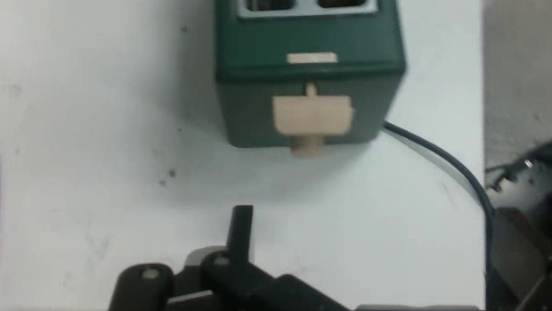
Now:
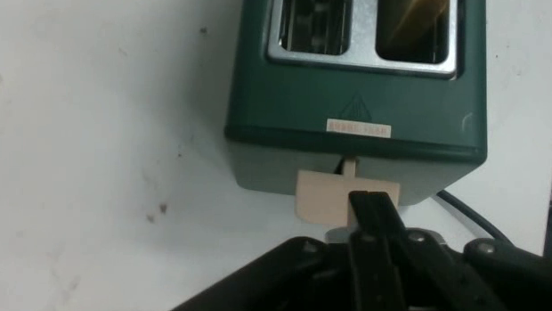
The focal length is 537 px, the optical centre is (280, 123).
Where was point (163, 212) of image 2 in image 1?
[172, 176]
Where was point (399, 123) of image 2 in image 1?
[342, 51]
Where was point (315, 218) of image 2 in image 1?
[291, 130]
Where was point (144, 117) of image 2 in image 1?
[145, 104]
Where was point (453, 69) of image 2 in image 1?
[375, 7]
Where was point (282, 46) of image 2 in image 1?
[248, 9]
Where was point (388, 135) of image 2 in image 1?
[334, 59]
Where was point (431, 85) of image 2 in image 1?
[360, 21]
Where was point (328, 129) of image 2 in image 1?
[289, 61]
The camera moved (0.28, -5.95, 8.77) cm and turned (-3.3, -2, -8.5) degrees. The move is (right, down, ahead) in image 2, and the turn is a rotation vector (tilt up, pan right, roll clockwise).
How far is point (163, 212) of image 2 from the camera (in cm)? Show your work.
Same point in image 1: (172, 176)
Lens distortion: small
Without the rotation = (172, 176) rotated by (3.3, 2, 8.5) degrees = (187, 130)
Parallax in y = 130 - 212 = -82 px
Pixels from centre = 130 - 123 = 7 px
Depth = (focal length * move down - pixels from centre * move ahead) / parallax = (537 * (-5.95) - 7 * 8.77) / (-82) = (-3195.15 - 61.39) / (-82) = -3256.54 / (-82) = 39.7 cm
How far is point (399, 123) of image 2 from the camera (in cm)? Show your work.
Same point in image 1: (342, 51)
Lens distortion: small
Without the rotation = (342, 51) rotated by (3.3, 2, 8.5) degrees = (374, 30)
Parallax in y = 30 - 123 = -93 px
Pixels from centre = 30 - 123 = -93 px
Depth = (focal length * move down - pixels from centre * move ahead) / parallax = (537 * (-5.95) - (-93) * 8.77) / (-93) = (-3195.15 - (-815.61)) / (-93) = -2379.54 / (-93) = 25.6 cm
